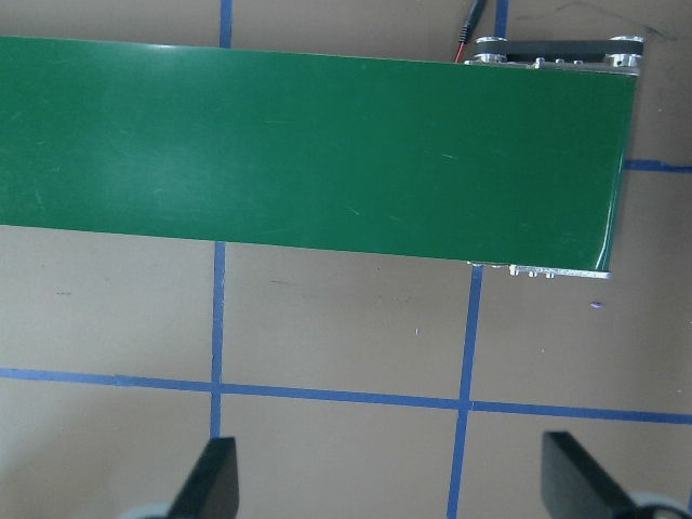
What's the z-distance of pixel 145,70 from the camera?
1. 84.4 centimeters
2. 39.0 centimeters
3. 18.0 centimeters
2. 39.0 centimeters
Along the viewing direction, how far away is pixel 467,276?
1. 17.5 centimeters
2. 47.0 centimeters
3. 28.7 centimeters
2. 47.0 centimeters
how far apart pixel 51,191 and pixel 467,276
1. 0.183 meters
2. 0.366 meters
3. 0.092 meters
2. 0.366 meters
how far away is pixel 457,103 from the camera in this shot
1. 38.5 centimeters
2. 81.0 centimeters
1. 38.5 centimeters
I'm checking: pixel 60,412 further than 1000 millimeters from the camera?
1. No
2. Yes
1. No
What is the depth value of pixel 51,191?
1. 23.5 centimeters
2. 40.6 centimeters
2. 40.6 centimeters
